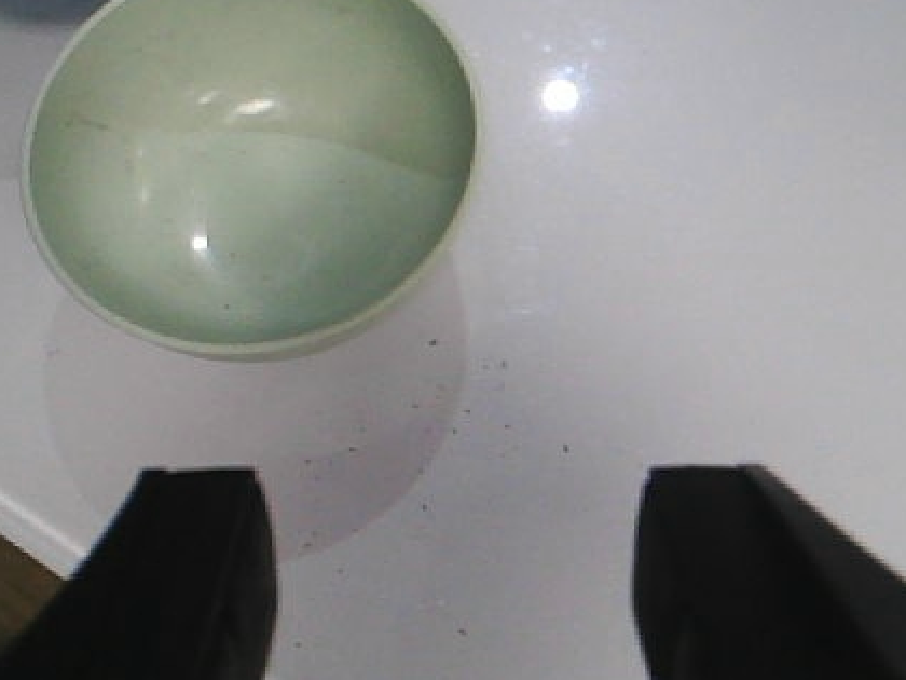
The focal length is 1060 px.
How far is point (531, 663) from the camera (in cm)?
30.3
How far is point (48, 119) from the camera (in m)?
0.31
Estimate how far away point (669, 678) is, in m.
0.10
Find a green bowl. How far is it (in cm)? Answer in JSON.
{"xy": [251, 141], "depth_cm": 35.7}
